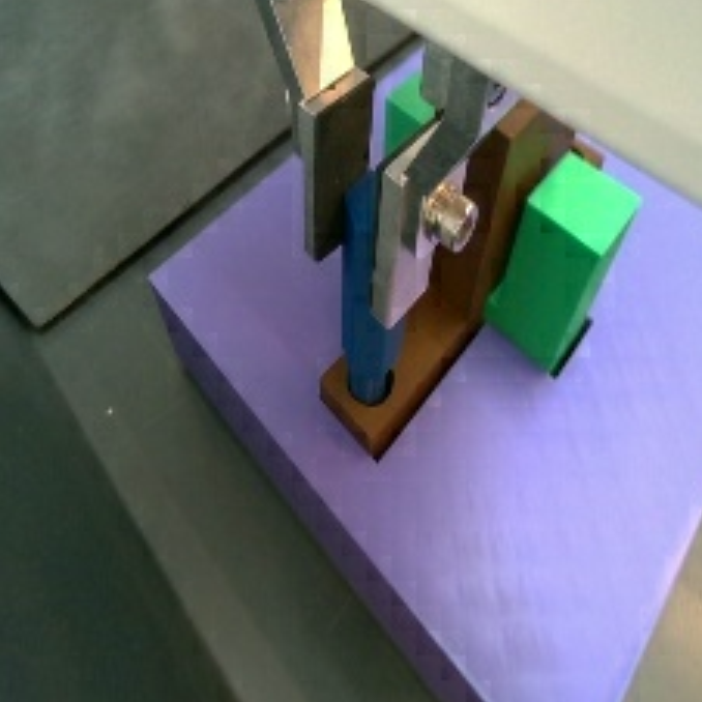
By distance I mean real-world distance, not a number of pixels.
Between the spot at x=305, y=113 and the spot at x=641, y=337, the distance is 17.5 cm.
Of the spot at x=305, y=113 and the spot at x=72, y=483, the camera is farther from the spot at x=72, y=483.
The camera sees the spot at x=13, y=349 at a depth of 25.2 cm.
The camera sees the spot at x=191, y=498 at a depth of 24.2 cm.
